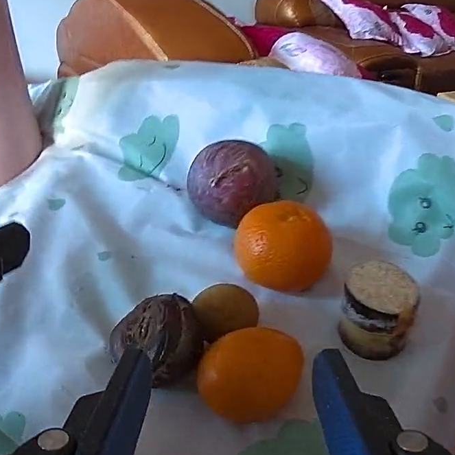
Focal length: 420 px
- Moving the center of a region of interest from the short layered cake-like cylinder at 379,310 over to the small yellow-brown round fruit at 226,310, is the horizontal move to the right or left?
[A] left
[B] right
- [A]
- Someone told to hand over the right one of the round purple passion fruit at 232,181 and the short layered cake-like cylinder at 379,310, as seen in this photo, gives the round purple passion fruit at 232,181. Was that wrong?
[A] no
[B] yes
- [B]
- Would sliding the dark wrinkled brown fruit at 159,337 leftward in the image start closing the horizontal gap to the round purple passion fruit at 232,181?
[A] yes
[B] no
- [B]
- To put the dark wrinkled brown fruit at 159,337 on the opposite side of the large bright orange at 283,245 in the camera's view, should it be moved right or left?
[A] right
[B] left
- [A]
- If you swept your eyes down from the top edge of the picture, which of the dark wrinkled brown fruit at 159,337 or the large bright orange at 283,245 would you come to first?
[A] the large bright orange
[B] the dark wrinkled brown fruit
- [A]
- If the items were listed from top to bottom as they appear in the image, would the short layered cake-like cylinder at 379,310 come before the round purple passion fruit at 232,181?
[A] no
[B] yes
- [A]
